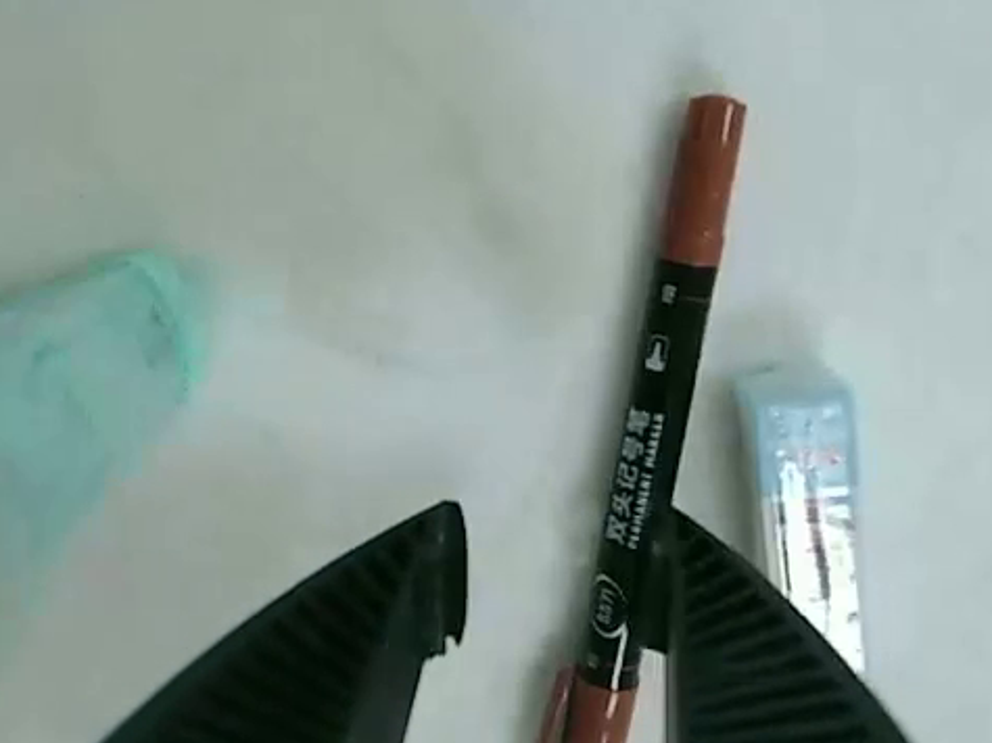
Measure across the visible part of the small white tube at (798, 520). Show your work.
Real size ≈ 1.6 cm
Opposite edges: (757, 524), (855, 515)
Size in the image = √((855 - 757)² + (524 - 515)²) = 98 px
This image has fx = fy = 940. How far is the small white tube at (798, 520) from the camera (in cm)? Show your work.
Depth = focal length · real size / size in the image = 940 · 1.6 / 98 = 15.3 cm
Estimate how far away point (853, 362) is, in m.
0.152
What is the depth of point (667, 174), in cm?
14.2
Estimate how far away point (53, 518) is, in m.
0.157
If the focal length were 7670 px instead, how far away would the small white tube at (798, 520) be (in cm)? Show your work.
Depth = focal length · real size / size in the image = 7670 · 1.6 / 98 = 125.2 cm
